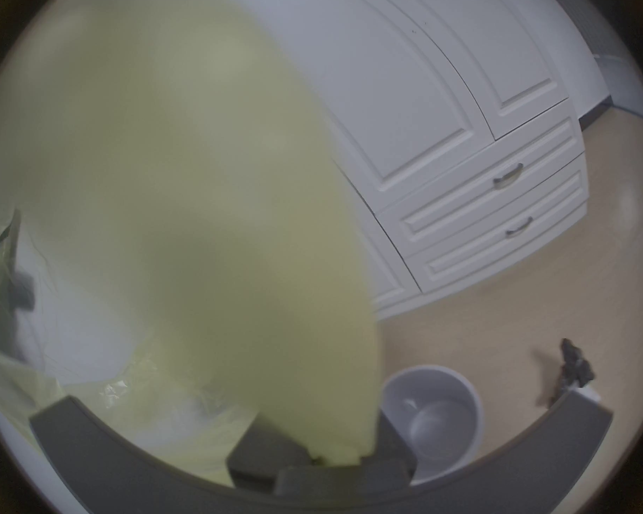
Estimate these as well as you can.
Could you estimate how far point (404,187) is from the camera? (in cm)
43.8 cm.
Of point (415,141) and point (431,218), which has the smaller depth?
Point (415,141).
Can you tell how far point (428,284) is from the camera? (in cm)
59.5 cm.
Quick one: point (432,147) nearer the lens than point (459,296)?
Yes.
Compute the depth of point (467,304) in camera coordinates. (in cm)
53.5 cm.
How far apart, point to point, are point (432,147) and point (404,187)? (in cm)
12.4 cm.
